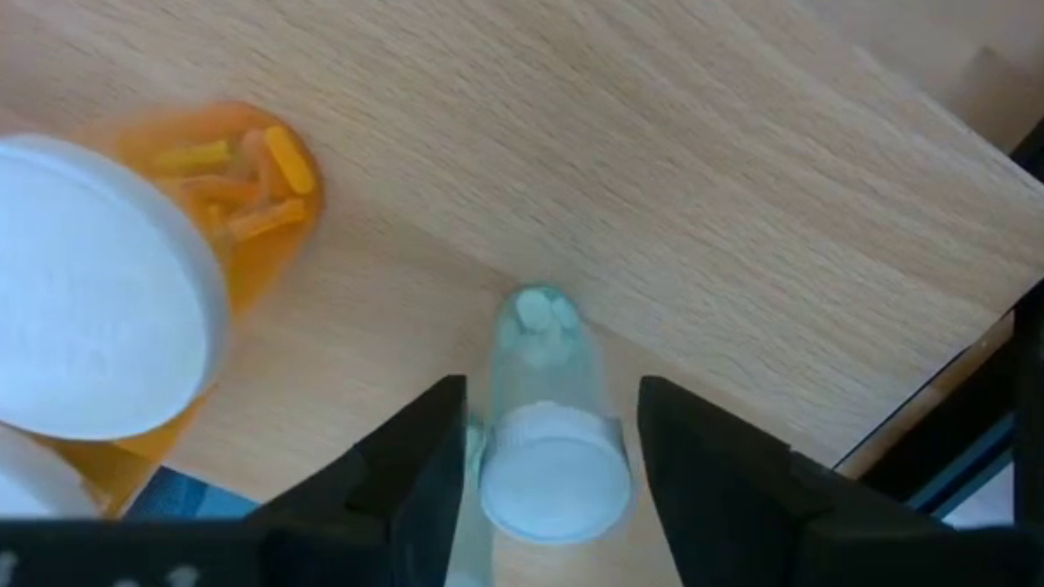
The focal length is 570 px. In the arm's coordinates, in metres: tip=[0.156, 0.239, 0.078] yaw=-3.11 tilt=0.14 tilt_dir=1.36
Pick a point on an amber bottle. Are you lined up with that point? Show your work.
Amber bottle: at (238, 179)
Spot straight below the gripper: (562, 394)
Offset right in the image ≈ -0.071 m
Offset up in the image ≈ 0.031 m
Image right, in the arm's axes = (cos(yaw), sin(yaw)) = (cos(-3.11), sin(-3.11)) = (-1.000, -0.032)
Image up, in the arm's axes = (-sin(yaw), cos(yaw)) = (0.032, -1.000)
Move = offset right × image right + offset up × image up = -0.071 × (-1.000, -0.032) + 0.031 × (0.032, -1.000) = (0.072, -0.029) m
Goal = tip + move = (0.156, 0.239) + (0.072, -0.029) = (0.228, 0.210) m
Length of the move = √(0.072² + (-0.029)²) = 0.078 m
Lined up (within 0.02 m)? 0.078 ≥ 0.02, so no
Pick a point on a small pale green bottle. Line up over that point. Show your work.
Small pale green bottle: at (544, 414)
Spot straight below the gripper: (562, 394)
Offset right in the image ≈ -0.004 m
Offset up in the image ≈ 0.005 m (measured parallel to the ground, though from here the point appears below the landing spot)
Image right, in the arm's axes = (cos(yaw), sin(yaw)) = (cos(-3.11), sin(-3.11)) = (-1.000, -0.032)
Image up, in the arm's axes = (-sin(yaw), cos(yaw)) = (0.032, -1.000)
Move = offset right × image right + offset up × image up = -0.004 × (-1.000, -0.032) + 0.005 × (0.032, -1.000) = (0.004, -0.005) m
Goal = tip + move = (0.156, 0.239) + (0.004, -0.005) = (0.160, 0.234) m
Length of the move = √(0.004² + (-0.005)²) = 0.006 m
Lined up already (within 0.02 m)? 0.006 < 0.02, so yes
